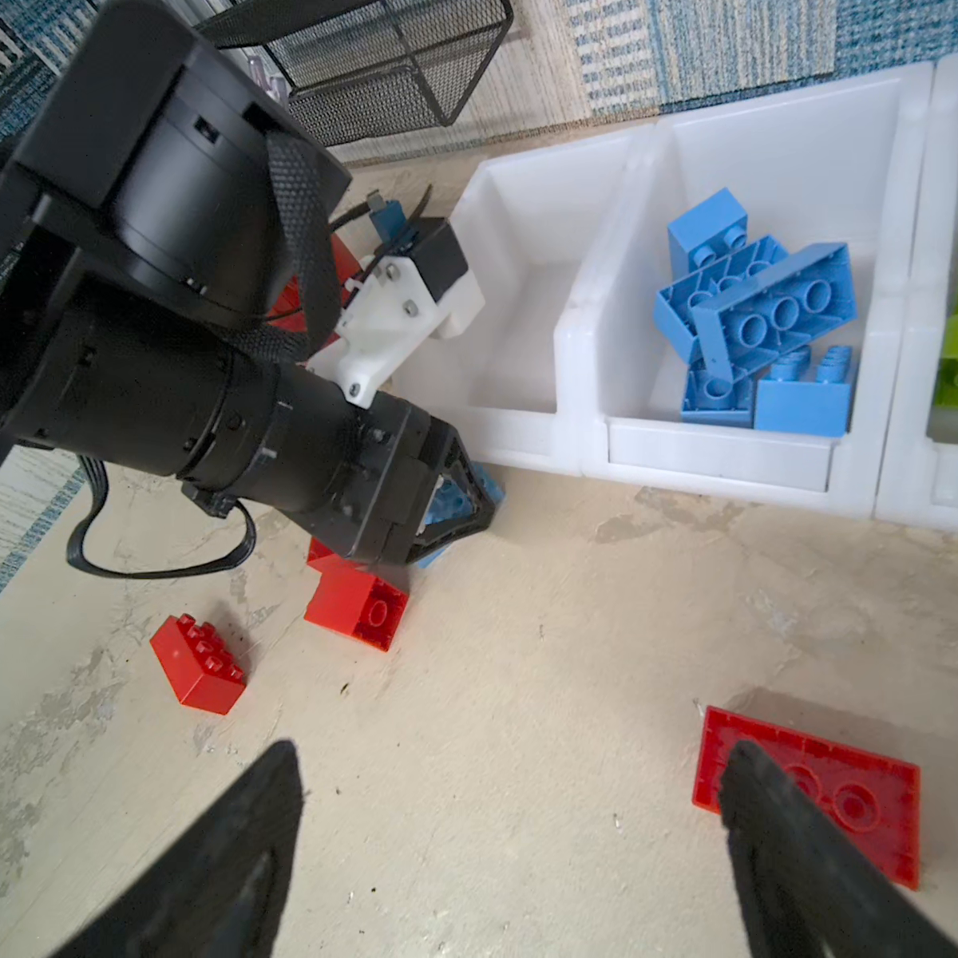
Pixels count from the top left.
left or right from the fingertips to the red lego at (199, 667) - left
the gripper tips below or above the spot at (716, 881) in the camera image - above
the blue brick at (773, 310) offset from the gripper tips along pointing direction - 165 mm
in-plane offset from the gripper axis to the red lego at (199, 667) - 178 mm left, 146 mm down
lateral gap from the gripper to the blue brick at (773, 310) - 111 mm right
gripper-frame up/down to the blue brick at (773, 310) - 43 mm up
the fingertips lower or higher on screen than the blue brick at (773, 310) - lower
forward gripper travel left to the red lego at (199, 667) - 171 mm
